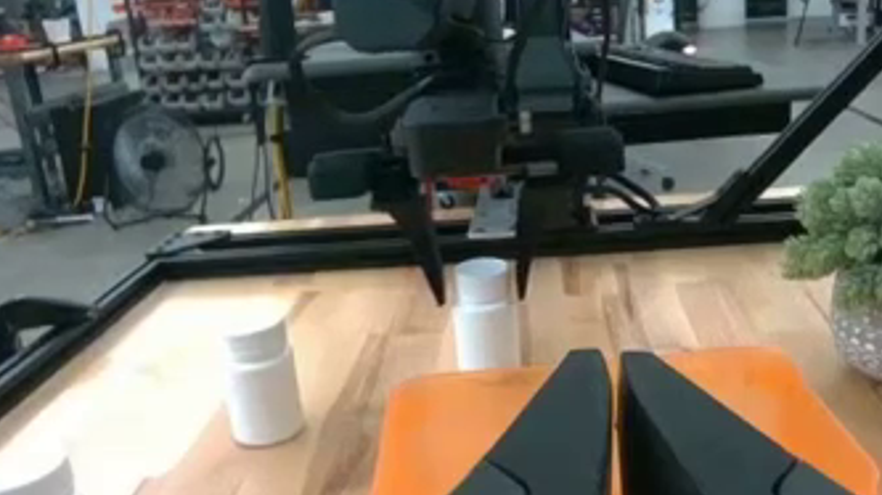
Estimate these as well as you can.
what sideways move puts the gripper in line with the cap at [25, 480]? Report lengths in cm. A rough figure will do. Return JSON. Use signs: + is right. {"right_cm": -21}
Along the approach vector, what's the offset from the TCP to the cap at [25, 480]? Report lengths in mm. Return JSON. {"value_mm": 182}
